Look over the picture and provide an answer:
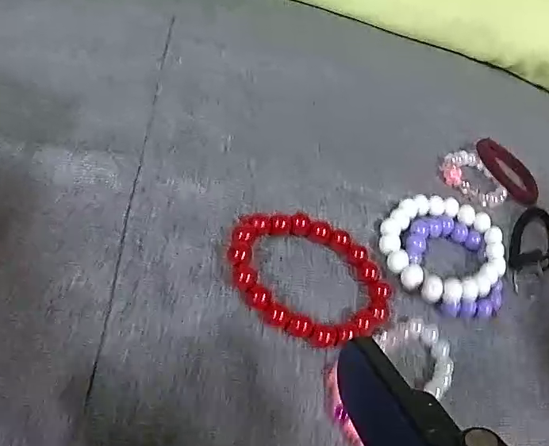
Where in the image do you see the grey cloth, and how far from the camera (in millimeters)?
[78, 140], 196 millimeters

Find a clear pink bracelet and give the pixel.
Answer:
[470,176]

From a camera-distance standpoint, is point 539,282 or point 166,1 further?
point 166,1

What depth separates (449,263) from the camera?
222 mm

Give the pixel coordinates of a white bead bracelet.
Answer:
[447,247]

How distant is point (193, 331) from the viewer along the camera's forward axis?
6.35 inches

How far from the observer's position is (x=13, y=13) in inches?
9.22

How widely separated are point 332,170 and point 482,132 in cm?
14.9

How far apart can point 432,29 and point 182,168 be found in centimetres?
27.6

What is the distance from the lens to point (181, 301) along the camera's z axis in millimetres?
167

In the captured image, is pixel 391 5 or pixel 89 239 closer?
pixel 89 239

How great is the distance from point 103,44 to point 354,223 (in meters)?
0.161

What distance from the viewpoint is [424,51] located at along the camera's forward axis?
1.198 feet

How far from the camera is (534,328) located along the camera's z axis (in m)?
0.217

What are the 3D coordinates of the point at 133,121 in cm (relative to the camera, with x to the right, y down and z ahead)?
(-6.3, -4.6, 21.3)

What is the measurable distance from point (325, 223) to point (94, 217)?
94 millimetres

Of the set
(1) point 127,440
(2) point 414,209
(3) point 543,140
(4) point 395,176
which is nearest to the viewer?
(1) point 127,440

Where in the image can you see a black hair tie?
[534, 236]

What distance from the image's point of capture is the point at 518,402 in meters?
0.187

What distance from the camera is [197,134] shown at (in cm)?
22.0

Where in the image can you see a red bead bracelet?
(308,279)

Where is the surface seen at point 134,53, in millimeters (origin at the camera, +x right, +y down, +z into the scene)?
(-73, -92, 244)
